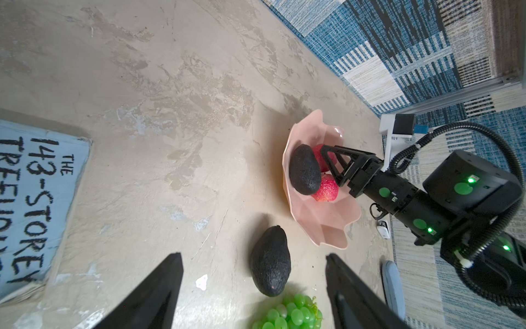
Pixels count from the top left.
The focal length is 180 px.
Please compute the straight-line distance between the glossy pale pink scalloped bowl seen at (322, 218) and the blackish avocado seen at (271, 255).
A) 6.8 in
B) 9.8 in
A)
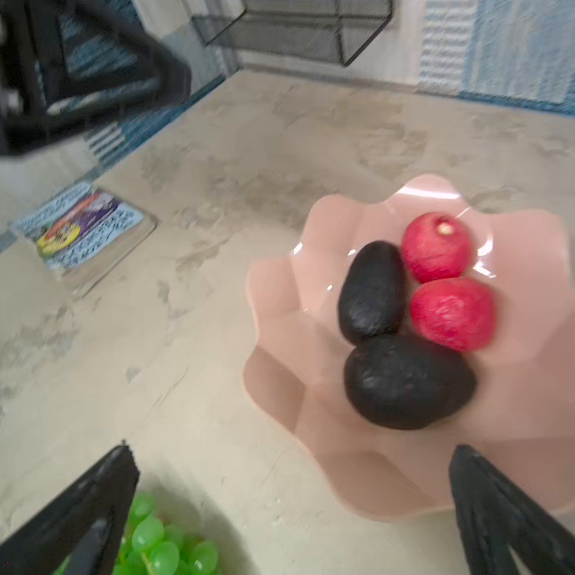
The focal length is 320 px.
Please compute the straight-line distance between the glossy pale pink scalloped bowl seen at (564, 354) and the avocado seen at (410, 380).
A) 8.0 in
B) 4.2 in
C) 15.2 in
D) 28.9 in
B)
